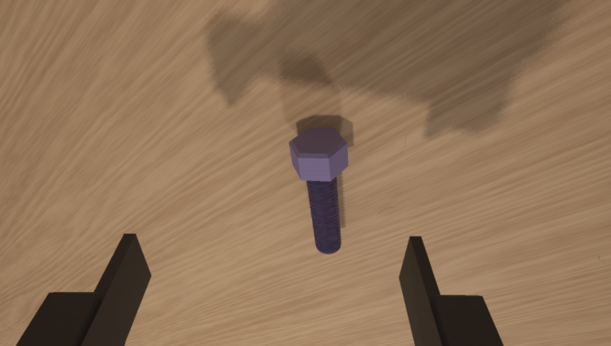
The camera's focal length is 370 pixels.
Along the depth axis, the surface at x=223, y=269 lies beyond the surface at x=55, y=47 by 9.9 centimetres.
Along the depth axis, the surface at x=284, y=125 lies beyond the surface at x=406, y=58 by 3.4 centimetres.
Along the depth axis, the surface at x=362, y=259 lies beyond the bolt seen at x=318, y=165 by 7.6 centimetres.
